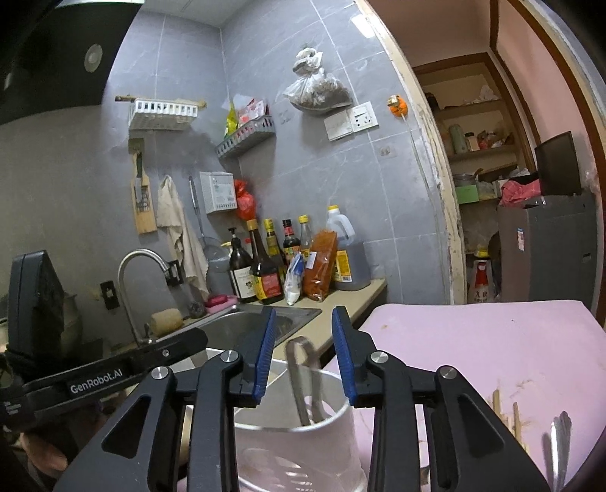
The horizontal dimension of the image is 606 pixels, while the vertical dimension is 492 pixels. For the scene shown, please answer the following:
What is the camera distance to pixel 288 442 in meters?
0.091

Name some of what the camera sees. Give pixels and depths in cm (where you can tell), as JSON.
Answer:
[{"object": "wire-loop utensil", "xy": [301, 375]}, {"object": "holder", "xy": [303, 447], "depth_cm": 9.0}]

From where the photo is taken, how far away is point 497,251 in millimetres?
1112

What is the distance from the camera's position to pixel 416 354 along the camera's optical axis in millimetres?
288

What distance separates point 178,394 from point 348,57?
0.891 m

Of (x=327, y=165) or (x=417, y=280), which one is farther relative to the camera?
(x=327, y=165)

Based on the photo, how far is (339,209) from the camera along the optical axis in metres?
0.735

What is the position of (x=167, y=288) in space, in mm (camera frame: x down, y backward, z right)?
(121, -680, -443)

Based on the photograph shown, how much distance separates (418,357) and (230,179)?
2.732 feet

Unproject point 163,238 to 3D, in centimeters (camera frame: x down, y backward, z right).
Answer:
(-4.9, -68.4, -45.8)

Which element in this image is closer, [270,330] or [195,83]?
[270,330]

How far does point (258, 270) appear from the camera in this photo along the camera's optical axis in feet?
2.333

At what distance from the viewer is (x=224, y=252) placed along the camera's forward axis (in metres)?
0.861

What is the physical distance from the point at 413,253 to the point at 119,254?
89.0 cm

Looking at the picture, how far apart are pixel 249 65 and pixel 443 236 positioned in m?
1.082

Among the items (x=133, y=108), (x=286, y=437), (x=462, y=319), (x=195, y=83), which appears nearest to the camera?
(x=286, y=437)

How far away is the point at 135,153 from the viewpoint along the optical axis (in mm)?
602

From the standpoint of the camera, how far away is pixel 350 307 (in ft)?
1.781
